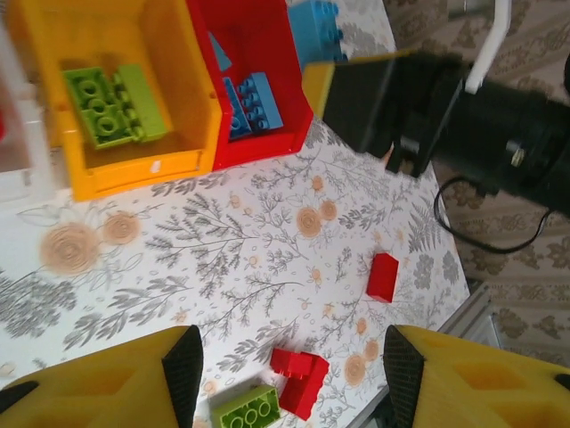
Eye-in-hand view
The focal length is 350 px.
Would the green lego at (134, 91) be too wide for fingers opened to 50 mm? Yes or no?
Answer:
no
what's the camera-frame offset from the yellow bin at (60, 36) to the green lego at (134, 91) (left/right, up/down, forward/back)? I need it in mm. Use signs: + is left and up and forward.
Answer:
(-63, -47, 1)
